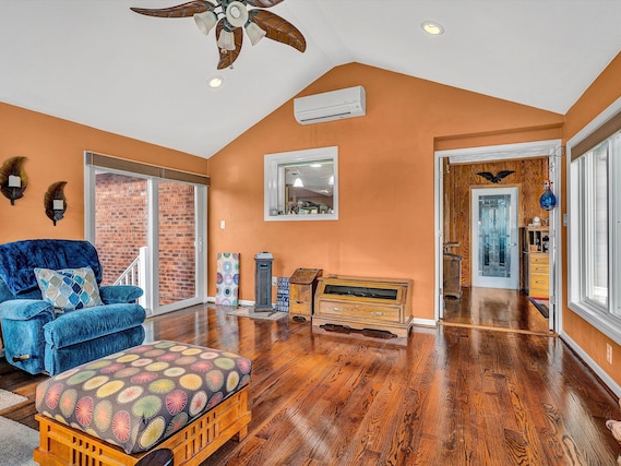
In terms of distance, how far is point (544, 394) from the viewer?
240 centimetres

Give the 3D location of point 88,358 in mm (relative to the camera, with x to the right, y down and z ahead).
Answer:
(-1774, 1004, 2721)

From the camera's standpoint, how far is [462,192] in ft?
24.1

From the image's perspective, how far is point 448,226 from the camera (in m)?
7.01

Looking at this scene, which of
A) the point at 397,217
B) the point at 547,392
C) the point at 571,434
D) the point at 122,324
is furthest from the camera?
the point at 397,217

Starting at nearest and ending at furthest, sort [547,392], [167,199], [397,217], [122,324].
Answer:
[547,392], [122,324], [397,217], [167,199]

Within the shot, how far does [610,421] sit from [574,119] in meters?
2.72

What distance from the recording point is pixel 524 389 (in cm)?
248

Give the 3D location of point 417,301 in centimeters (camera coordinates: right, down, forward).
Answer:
(130, 84, 417)

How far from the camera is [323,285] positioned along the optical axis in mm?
4239

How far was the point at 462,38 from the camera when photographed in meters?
2.82

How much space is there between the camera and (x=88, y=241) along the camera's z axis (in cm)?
385

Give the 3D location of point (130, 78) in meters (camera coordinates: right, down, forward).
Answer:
(-1.82, -1.57, 3.44)

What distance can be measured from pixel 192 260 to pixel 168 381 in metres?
4.02

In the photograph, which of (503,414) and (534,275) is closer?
(503,414)

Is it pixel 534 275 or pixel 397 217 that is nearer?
pixel 397 217

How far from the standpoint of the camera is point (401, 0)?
259 centimetres

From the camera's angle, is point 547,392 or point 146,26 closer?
point 547,392

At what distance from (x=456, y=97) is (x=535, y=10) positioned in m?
1.76

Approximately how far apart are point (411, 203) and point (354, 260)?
1.04 meters

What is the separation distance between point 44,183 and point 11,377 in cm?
186

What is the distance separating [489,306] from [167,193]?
5143 millimetres

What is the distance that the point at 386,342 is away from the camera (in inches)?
142
